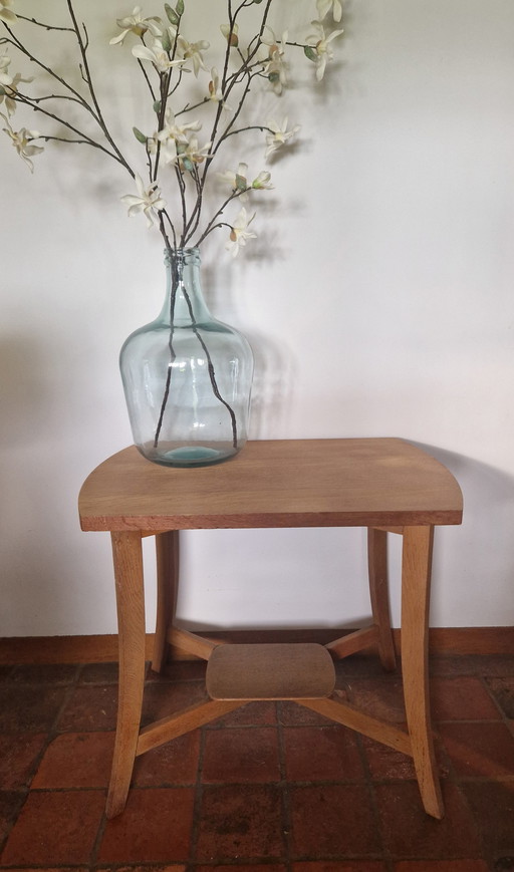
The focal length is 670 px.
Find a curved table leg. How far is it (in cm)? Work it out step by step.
Position in the image: (418, 661)
Opposite edges: (412, 527), (430, 814)
Span in the image = √((430 - 412)² + (814 - 527)²) = 288 px
Actual span ≈ 46.4 cm
Distance from the camera = focal length × actual span / span in the image = 670 × 46.4 / 288 = 107.9 cm
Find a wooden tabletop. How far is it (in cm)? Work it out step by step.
Position in the image: (274, 490)
Opposite edges: (81, 496), (455, 481)
Span in the image = √((455 - 81)² + (496 - 481)²) = 374 px
Actual span ≈ 57.8 cm
Distance from the camera = focal length × actual span / span in the image = 670 × 57.8 / 374 = 103.5 cm
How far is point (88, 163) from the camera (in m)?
1.235
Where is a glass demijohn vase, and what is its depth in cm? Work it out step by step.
Position in the image: (186, 376)
Opposite edges: (180, 250), (192, 465)
Span in the image = √((192 - 180)² + (465 - 250)²) = 215 px
Actual span ≈ 36.3 cm
Distance from the camera = focal length × actual span / span in the image = 670 × 36.3 / 215 = 113.1 cm
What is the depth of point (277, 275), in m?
1.286
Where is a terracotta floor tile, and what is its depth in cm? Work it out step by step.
Position in the image: (424, 827)
Opposite edges: (377, 805), (479, 844)
Span in the image = √((479 - 377)² + (844 - 805)²) = 109 px
Actual span ≈ 17.9 cm
Distance from the camera = focal length × actual span / span in the image = 670 × 17.9 / 109 = 110.0 cm
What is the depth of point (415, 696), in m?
1.096
